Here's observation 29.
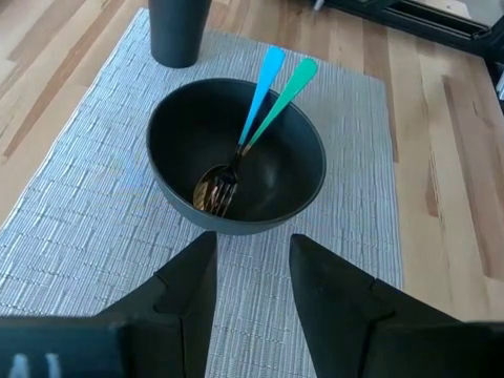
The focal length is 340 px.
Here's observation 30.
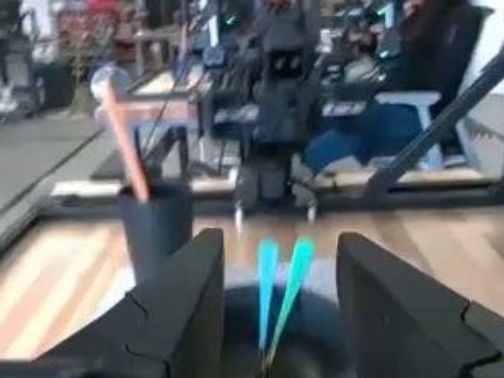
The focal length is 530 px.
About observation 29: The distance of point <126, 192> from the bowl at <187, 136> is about 80 mm.
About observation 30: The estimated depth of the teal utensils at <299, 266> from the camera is 457 mm.
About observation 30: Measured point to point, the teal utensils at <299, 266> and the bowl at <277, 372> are 88 mm apart.
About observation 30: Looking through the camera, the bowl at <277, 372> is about 442 mm away.
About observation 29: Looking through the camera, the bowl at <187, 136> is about 330 mm away.
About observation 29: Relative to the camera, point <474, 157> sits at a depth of 480 mm.
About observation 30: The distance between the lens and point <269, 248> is 482 mm.
